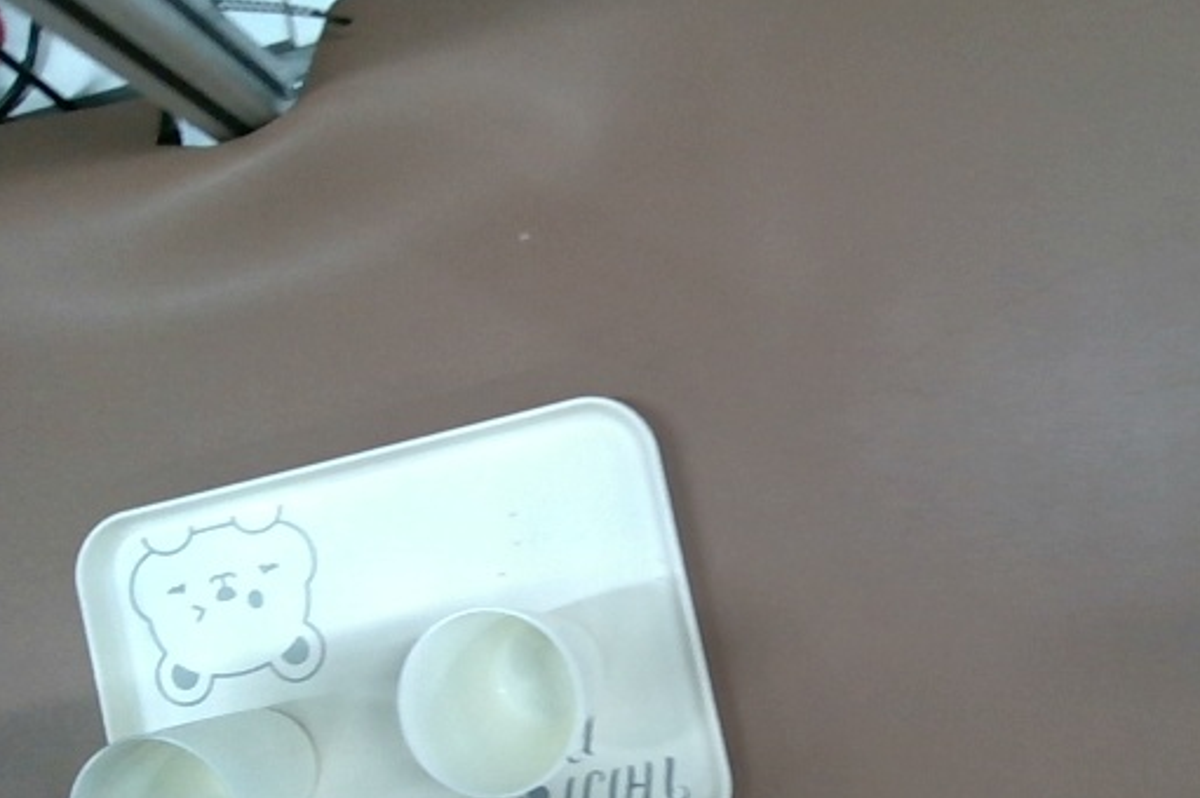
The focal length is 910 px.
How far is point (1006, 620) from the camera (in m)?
0.422
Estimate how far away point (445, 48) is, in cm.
45.5
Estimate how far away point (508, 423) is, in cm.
44.0
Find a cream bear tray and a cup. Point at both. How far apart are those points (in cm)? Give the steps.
Cream bear tray: at (280, 592), depth ≈ 45.9 cm
Cup: at (494, 679), depth ≈ 44.1 cm
Gap across the image ≈ 12.1 cm
Depth gap = 45.9 - 44.1 = 1.8 cm
Distance = √(gap across the image² + depth gap²) = √(12.1² + 1.8²) = 12.2 cm
